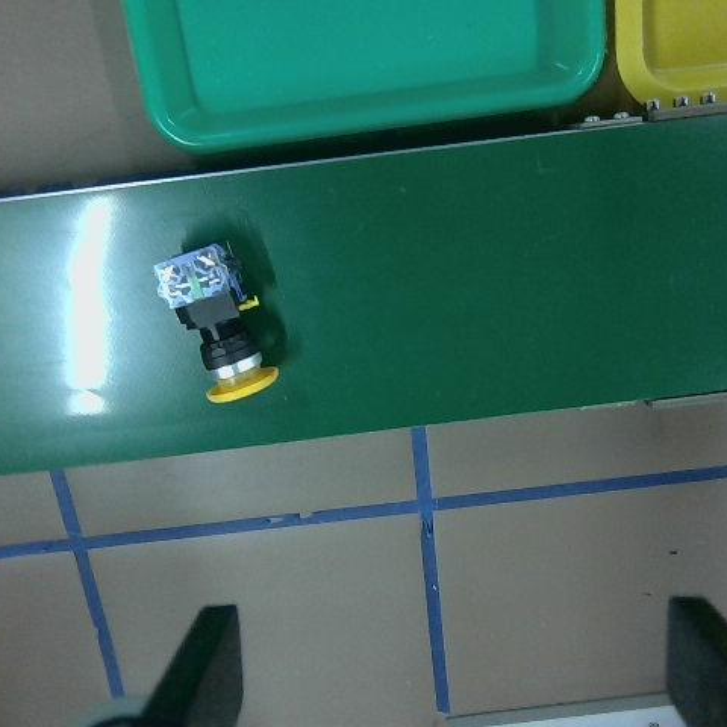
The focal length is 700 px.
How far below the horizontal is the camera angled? 72°
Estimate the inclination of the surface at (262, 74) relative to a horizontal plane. 3°
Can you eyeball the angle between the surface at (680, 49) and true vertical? 88°
